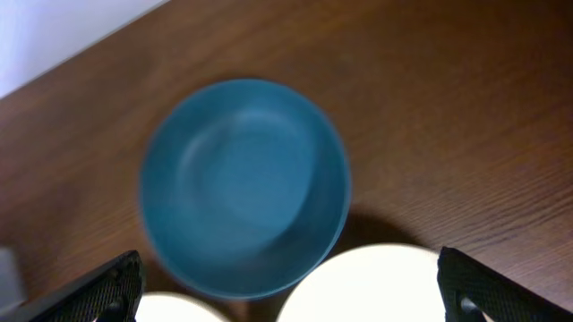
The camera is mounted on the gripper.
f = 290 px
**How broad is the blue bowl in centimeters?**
Best guess: 19.9 cm.

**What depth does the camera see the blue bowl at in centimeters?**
Roughly 31.5 cm from the viewpoint.

